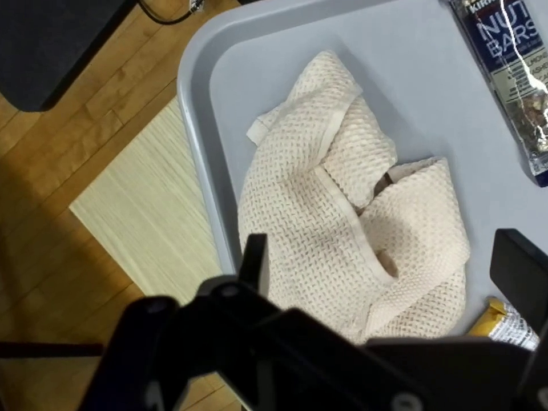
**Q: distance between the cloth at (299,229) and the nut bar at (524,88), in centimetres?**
I get 17 centimetres.

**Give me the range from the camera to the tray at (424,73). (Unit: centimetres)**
About 29 centimetres from the camera.

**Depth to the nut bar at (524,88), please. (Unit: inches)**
Estimated at 10 inches.

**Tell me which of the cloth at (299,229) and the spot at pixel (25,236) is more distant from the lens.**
The spot at pixel (25,236) lies farther out.

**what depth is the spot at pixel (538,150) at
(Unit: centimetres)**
Approximately 27 centimetres.

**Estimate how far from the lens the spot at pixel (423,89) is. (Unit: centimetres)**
It's about 29 centimetres away.

